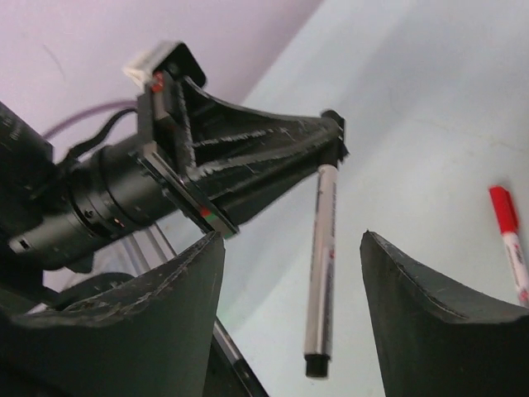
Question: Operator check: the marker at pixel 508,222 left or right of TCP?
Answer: Right, I think.

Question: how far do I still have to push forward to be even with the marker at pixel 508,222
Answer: Approximately 3.1 inches.

